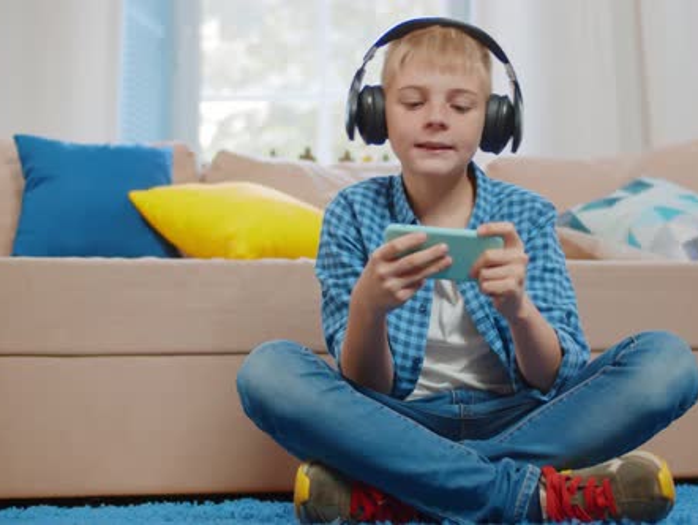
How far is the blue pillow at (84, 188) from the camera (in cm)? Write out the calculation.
Edge pixels: (11, 253), (178, 253)
True span: about 36.8 cm
Span in pixels = 178 - 11 = 167 px
Focal length: about 860 px
Distance = focal length * true span / span in pixels = 860 * 36.8 / 167 = 189.5 cm
